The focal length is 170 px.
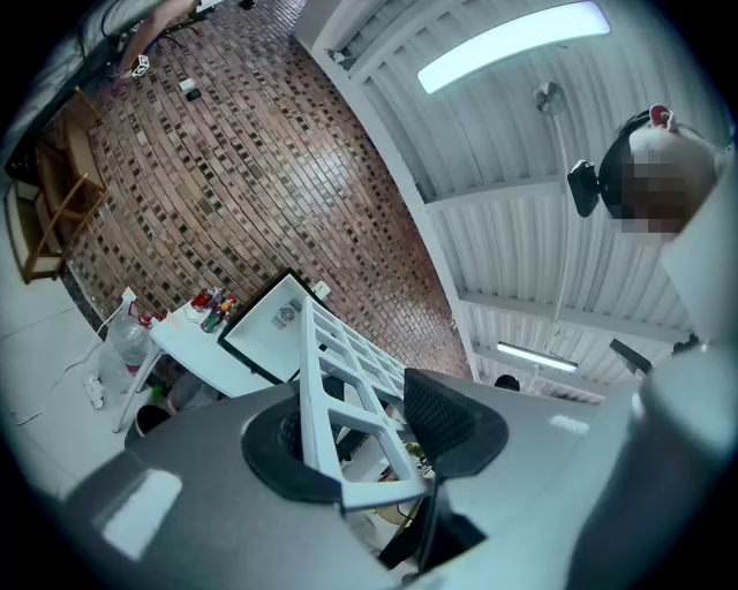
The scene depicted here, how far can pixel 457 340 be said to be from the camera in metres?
2.642

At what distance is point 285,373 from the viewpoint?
3.115 feet

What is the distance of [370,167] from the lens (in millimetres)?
1272

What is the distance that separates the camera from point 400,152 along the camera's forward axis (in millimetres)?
1559

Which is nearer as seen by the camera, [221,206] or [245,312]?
[245,312]

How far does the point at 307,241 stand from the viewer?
3.608 feet

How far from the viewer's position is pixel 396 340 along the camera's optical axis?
5.740 feet

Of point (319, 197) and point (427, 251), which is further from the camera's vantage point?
point (427, 251)

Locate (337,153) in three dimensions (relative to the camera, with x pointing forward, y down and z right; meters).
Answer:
(1.091, -1.031, -0.251)

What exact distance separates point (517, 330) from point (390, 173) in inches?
112.96

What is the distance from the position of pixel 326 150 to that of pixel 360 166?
11.61 inches

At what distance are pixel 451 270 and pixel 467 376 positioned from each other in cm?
260.9

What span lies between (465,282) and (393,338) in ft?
4.919

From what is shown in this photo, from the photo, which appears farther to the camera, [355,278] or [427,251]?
[427,251]

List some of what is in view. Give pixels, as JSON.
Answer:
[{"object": "shelf", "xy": [334, 369]}]

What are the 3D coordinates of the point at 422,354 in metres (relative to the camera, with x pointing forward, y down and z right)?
(2.080, 0.801, 0.654)

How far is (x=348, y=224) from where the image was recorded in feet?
4.109

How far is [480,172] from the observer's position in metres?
1.232
